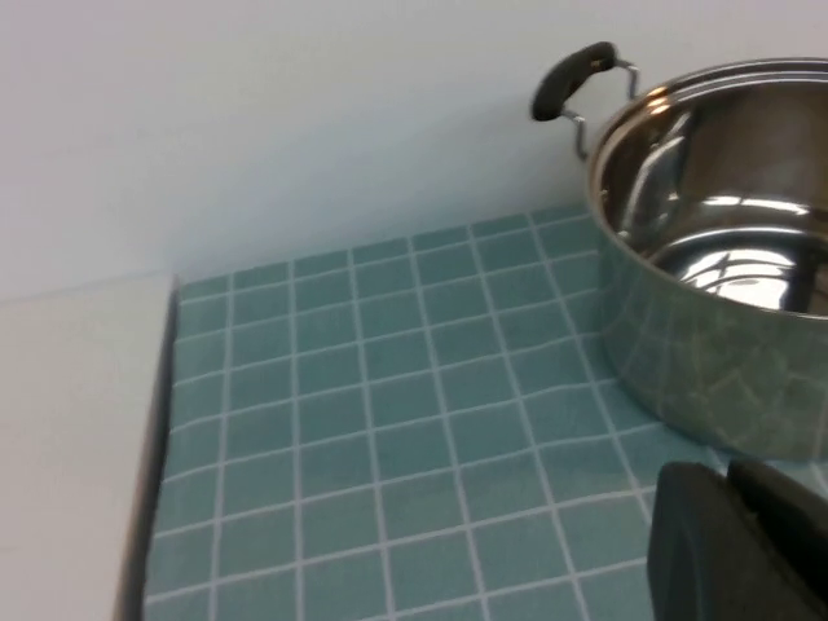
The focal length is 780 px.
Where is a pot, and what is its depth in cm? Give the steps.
Location: (708, 168)
Edges: (679, 78), (679, 428)
Apparent span = 428 - 78 = 350 px
Physical span ~ 22.4 cm
Depth = focal length * physical span / apparent span = 780 * 22.4 / 350 = 49.9 cm
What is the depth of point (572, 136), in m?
0.609
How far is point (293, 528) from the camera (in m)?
0.471
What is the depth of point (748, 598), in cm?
7.6
